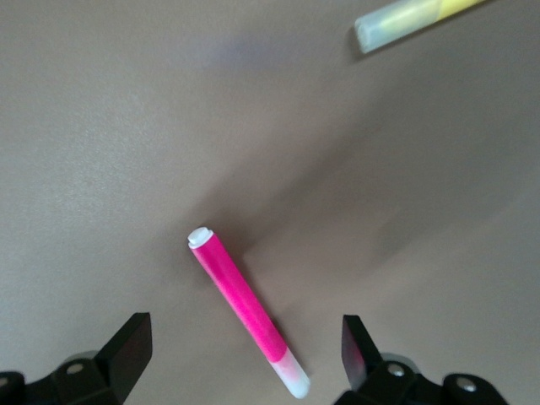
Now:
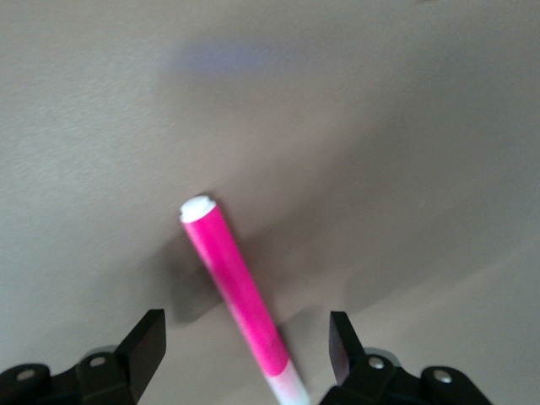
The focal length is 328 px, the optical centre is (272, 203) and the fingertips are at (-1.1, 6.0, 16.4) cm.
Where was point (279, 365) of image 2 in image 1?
[279, 353]
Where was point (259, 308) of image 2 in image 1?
[256, 306]
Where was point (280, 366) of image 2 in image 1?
[280, 353]
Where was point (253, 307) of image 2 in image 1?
[250, 306]
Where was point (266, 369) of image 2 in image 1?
[268, 356]
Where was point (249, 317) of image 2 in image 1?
[247, 313]
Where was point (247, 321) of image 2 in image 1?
[247, 318]
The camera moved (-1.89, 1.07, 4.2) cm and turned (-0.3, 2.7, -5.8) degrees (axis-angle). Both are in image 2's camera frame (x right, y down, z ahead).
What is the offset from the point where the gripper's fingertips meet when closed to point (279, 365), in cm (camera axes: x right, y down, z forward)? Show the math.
Same point in image 1: (279, 353)
Lens distortion: small
With the camera's turn undone = (279, 353) rotated by (0.3, -2.7, 5.8) degrees = (248, 350)
Shift in x = 248 - 279 = -31 px
Pixels from centre = 248 - 272 = -24 px
Depth = (focal length * move right - pixels from centre * move ahead) / shift = (328 * (-1.89) - (-24) * 4.2) / (-31) = (-619.92 - (-100.8)) / (-31) = -519.12 / (-31) = 16.7 cm
Right of the camera = (x - centre x) * depth / focal length = (279 - 272) * 16.7 / 328 = 0.4 cm
Down from the camera = (y - centre y) * depth / focal length = (365 - 203) * 16.7 / 328 = 8.2 cm
From the fingertips = (right, down, depth) - fingertips = (0.4, 8.2, 16.7) - (-1.1, 6.0, 16.4) = (1.5, 2.2, 0.3) cm
If I closed now, would that point be between the fingertips? no
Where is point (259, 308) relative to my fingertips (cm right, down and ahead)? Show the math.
Same point in image 1: (256, 306)
Lens distortion: small
With the camera's turn undone = (256, 306) rotated by (0.3, -2.7, 5.8) degrees = (230, 302)
Shift in x = 230 - 259 = -29 px
Pixels from centre = 230 - 272 = -42 px
Depth = (focal length * move right - pixels from centre * move ahead) / shift = (328 * (-1.89) - (-42) * 4.2) / (-29) = (-619.92 - (-176.4)) / (-29) = -443.52 / (-29) = 15.3 cm
Right of the camera = (x - centre x) * depth / focal length = (259 - 272) * 15.3 / 328 = -0.6 cm
Down from the camera = (y - centre y) * depth / focal length = (308 - 203) * 15.3 / 328 = 4.9 cm
From the fingertips = (right, down, depth) - fingertips = (-0.6, 4.9, 15.3) - (-1.1, 6.0, 16.4) = (0.5, -1.1, -1.1) cm
If I closed now, would that point be between the fingertips? maybe
